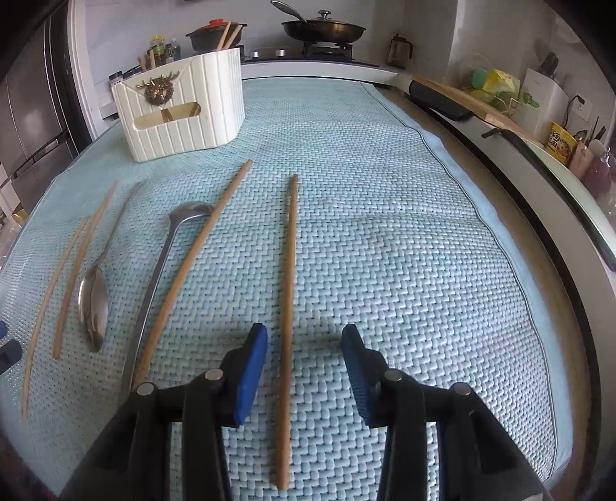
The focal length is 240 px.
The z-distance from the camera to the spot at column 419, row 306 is 0.138 m.
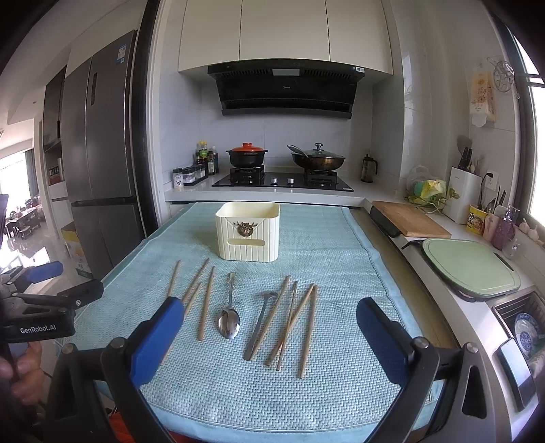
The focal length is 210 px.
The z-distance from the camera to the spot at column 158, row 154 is 0.900 m.
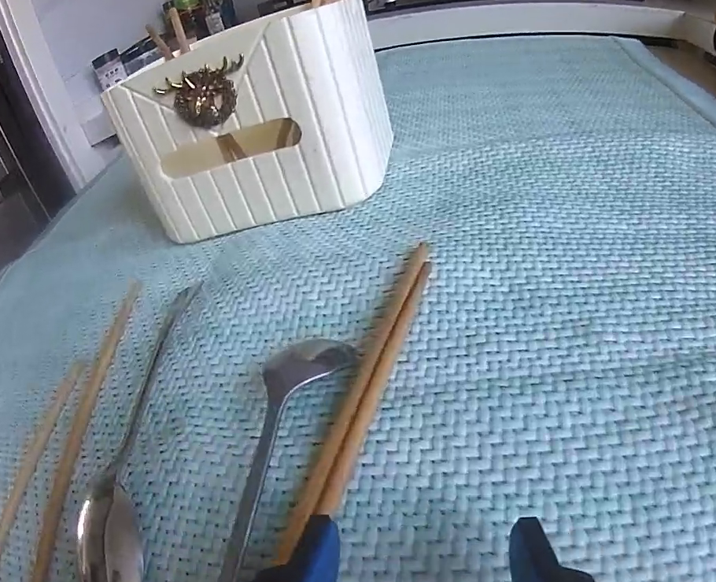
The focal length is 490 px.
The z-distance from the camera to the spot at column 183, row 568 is 0.139 m.
